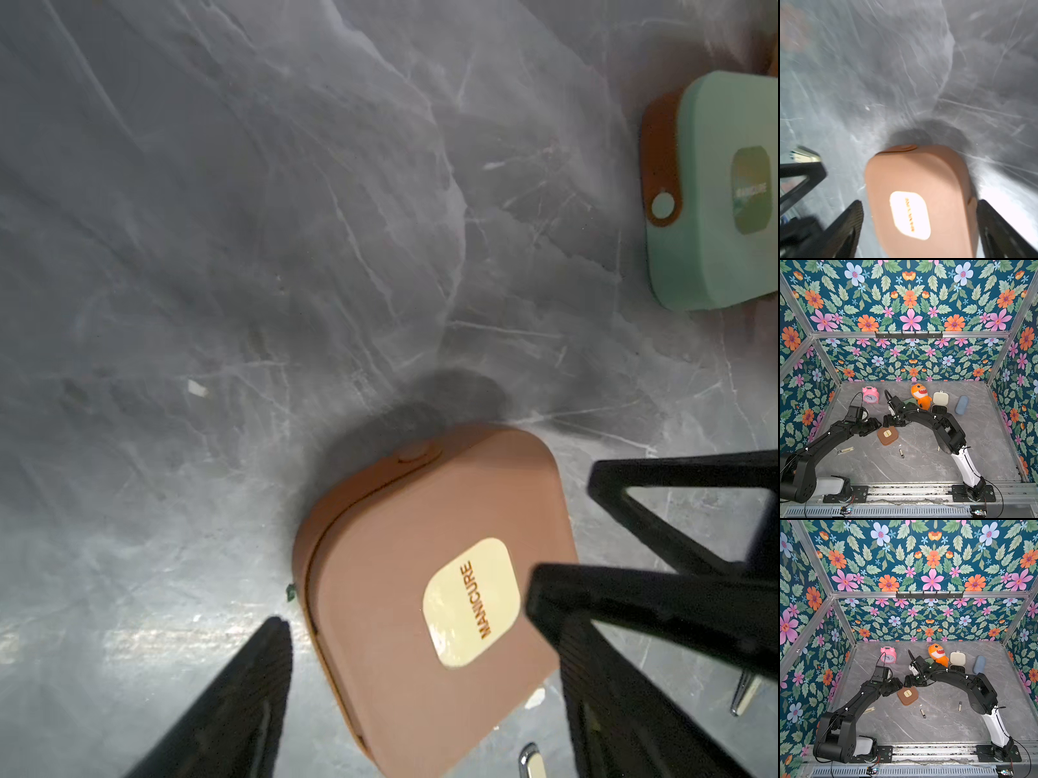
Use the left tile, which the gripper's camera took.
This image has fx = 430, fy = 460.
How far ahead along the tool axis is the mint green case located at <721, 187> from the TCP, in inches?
About 6.9 in
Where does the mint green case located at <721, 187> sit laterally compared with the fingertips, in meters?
Right 0.143 m
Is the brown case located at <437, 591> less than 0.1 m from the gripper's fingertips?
Yes
